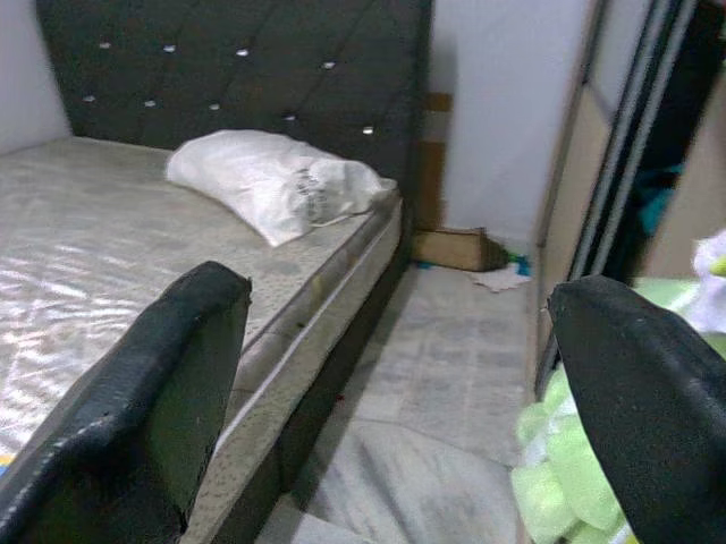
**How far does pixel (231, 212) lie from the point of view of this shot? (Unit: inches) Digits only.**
45.1

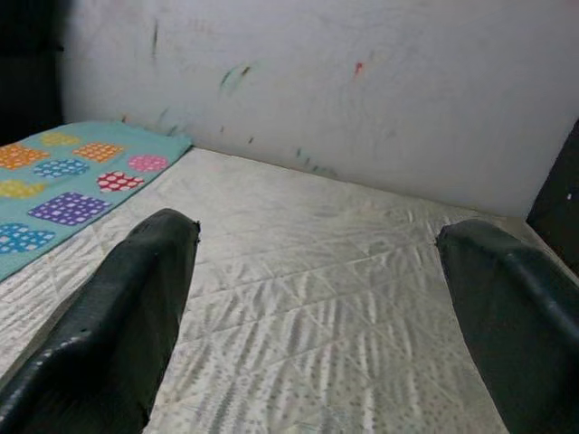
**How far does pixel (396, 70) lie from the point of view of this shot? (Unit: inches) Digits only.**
44.9

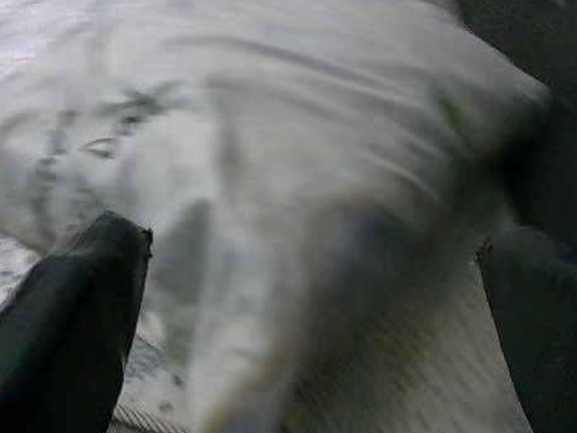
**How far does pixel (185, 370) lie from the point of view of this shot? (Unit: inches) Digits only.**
12.5

